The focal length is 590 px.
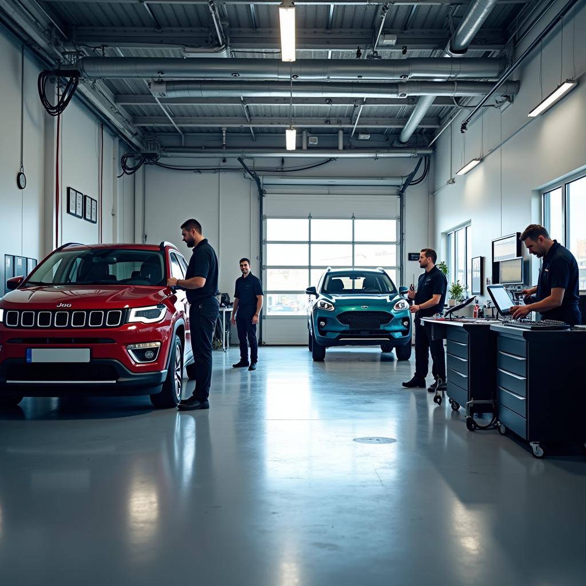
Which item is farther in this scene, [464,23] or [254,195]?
[254,195]

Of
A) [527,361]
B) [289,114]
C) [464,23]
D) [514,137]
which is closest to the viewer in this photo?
[527,361]

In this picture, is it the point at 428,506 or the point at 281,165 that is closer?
the point at 428,506

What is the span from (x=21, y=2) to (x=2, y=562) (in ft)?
26.5

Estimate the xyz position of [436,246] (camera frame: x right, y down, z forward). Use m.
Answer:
(3.76, -1.22, 15.47)

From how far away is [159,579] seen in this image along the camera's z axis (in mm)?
2143

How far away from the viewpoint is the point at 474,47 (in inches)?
375

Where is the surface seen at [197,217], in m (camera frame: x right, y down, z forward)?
(-2.50, -1.97, 15.45)

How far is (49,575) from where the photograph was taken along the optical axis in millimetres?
2182

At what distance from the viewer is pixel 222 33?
30.2ft

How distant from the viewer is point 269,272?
15742mm

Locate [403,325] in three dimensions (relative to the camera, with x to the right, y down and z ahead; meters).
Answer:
(1.80, 0.53, 9.65)

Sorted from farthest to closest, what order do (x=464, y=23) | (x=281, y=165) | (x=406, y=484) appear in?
(x=281, y=165)
(x=464, y=23)
(x=406, y=484)

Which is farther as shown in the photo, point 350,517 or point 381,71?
point 381,71

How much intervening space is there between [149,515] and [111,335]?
7.65 ft

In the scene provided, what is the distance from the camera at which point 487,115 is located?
11172 millimetres

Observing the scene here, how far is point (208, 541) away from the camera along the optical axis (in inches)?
98.2

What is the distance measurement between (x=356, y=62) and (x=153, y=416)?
6.56 m

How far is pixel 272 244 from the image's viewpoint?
15750mm

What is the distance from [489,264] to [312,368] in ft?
13.6

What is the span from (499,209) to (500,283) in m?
1.33

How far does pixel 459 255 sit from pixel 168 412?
1021 cm

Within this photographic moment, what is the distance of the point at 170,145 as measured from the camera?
15.5 metres
